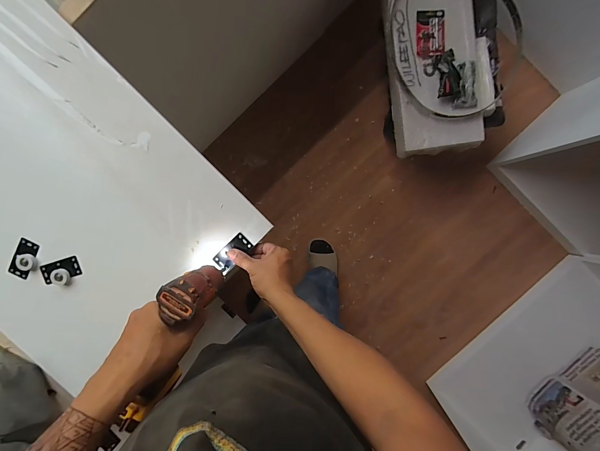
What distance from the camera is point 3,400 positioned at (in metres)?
0.496

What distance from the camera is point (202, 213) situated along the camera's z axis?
0.534 m

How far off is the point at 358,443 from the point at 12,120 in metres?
0.764

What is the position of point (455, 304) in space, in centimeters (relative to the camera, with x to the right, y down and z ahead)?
(68.9, 35.2, 127.7)

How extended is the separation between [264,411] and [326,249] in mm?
974

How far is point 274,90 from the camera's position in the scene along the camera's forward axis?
1.229m

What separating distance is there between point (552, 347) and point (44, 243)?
5.656ft

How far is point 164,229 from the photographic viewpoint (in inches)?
21.17

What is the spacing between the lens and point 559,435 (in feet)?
3.478

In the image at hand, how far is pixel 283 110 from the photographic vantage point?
4.052ft

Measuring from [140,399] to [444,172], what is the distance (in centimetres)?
122.7

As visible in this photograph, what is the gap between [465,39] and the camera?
907mm

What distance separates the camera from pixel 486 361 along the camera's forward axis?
1.306 metres

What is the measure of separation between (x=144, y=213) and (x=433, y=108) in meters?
0.899

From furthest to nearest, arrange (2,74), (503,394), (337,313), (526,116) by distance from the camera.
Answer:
(503,394) → (526,116) → (337,313) → (2,74)

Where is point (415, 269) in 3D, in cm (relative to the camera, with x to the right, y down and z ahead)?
(50.7, 19.2, 126.2)

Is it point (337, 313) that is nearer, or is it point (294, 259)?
point (337, 313)

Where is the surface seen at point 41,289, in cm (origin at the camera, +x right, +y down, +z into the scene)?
(-49.4, 12.3, 55.2)

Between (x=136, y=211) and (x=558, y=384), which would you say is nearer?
(x=136, y=211)

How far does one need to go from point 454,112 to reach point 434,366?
3.471 ft

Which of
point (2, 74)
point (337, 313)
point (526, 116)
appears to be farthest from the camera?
point (526, 116)

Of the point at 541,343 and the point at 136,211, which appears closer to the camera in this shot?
the point at 136,211

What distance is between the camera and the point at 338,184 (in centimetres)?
126.0
